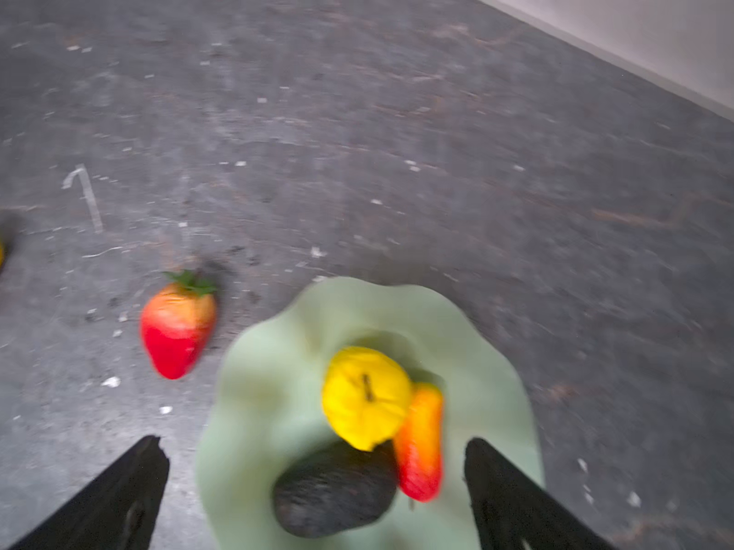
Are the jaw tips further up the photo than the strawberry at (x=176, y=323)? No
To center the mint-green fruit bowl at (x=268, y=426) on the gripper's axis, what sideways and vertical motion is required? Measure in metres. 0.045 metres left; 0.115 metres down
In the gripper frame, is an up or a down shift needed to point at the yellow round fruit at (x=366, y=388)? Down
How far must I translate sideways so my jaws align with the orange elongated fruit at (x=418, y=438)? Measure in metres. 0.064 metres right
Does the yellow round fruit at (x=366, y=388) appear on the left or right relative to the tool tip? Right
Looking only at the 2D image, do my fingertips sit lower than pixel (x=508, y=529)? No
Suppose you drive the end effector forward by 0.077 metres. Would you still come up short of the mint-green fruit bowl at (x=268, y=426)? Yes
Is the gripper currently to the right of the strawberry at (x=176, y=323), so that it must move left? Yes
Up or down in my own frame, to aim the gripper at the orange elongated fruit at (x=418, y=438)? Down
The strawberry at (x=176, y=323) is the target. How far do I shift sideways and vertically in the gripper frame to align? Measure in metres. 0.111 metres left; 0.044 metres down
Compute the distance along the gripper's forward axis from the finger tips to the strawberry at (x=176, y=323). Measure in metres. 0.125 metres
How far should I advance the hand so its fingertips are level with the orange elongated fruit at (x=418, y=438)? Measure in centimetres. 8.3 centimetres
